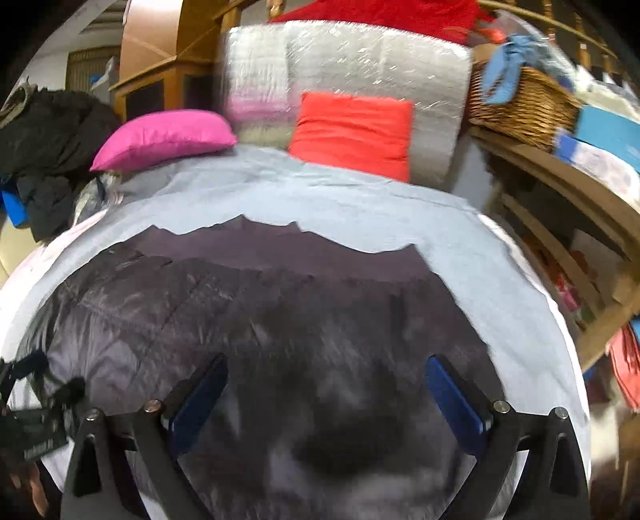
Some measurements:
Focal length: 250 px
In this image, the depth of the point at (385, 285) is roughly 228 millimeters.
Subtracting the depth of the point at (450, 371) from that of the point at (513, 195) gives 613 millimeters.
Seen from the camera, the point at (304, 394) lies at a depth of 137 millimeters.
distance from the point at (167, 144) to the point at (385, 285) is roughly 535 millimeters
From the viewpoint of this photo, the point at (355, 263) is 278 millimeters away.
A straight line from the point at (450, 371) to the point at (214, 298) would be 176 millimeters long.
